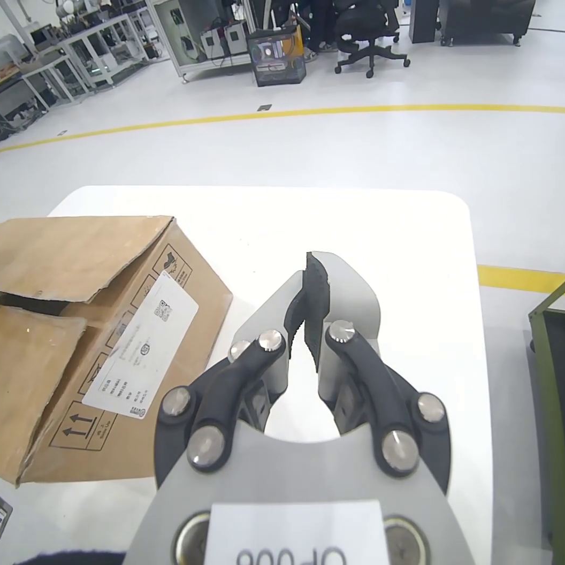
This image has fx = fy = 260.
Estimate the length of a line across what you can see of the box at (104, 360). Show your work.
True span: about 25.9 cm
Endpoints: (104, 218), (104, 479)
Span in pixels = 479 - 218 = 261 px
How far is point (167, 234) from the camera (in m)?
0.264
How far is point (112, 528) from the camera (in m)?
0.249
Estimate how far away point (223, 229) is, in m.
0.486
